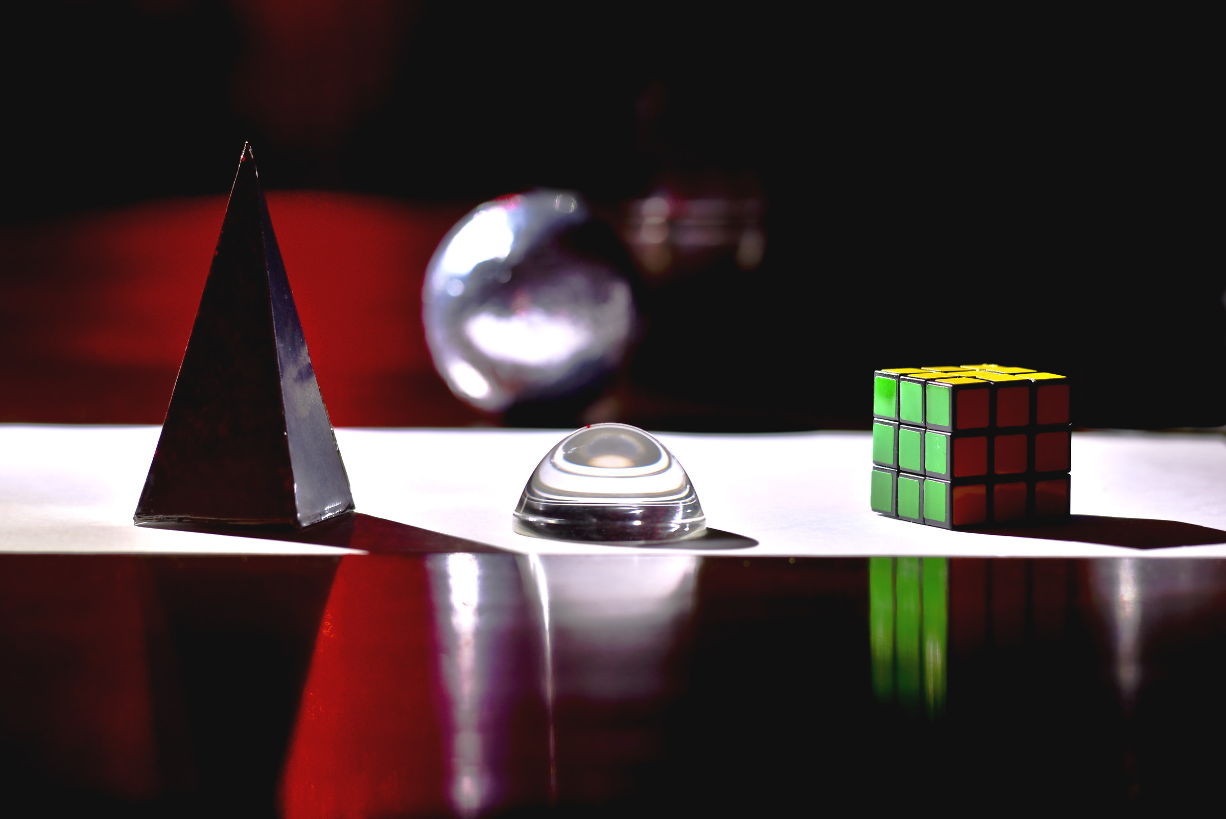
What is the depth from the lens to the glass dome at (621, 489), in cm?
180.2
